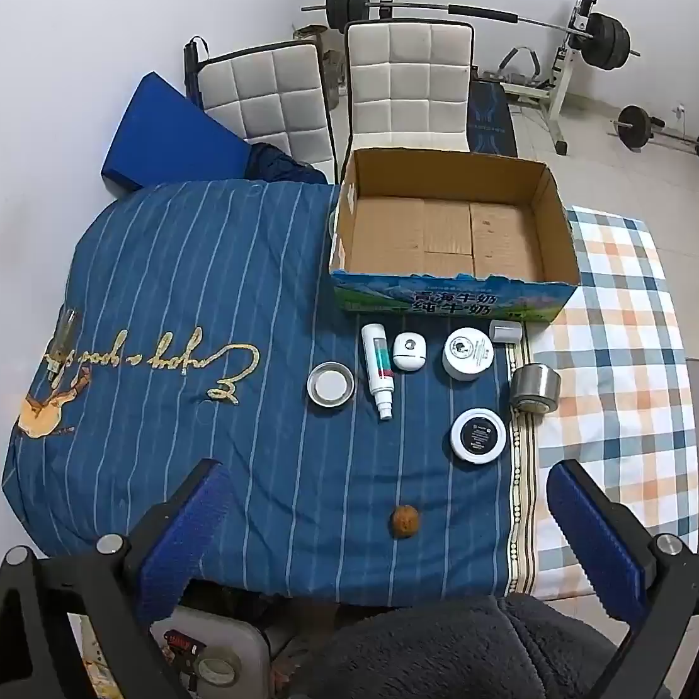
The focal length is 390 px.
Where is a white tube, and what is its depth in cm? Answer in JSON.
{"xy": [375, 342], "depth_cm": 51.8}
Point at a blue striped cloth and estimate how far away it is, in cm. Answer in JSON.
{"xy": [228, 260], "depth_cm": 59.1}
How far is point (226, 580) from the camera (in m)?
0.41
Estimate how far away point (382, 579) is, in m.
0.41
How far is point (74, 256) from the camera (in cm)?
55.2
